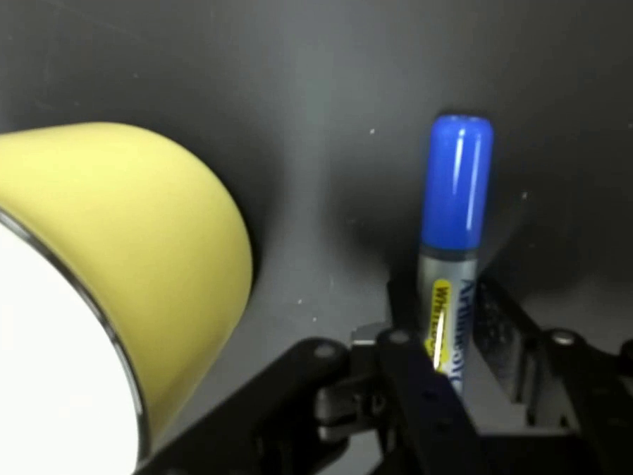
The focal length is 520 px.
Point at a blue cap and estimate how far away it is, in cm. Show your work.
Position in the image: (462, 133)
Edges: (450, 249), (464, 115)
Size in pixels = sqrt((464 - 450)**2 + (249 - 115)**2) = 135 px
Physical size ~ 3.8 cm
Distance from the camera = focal length * physical size / size in pixels = 520 * 3.8 / 135 = 14.6 cm
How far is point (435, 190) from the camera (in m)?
0.149
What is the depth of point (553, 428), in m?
0.109
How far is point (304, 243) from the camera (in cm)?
17.2
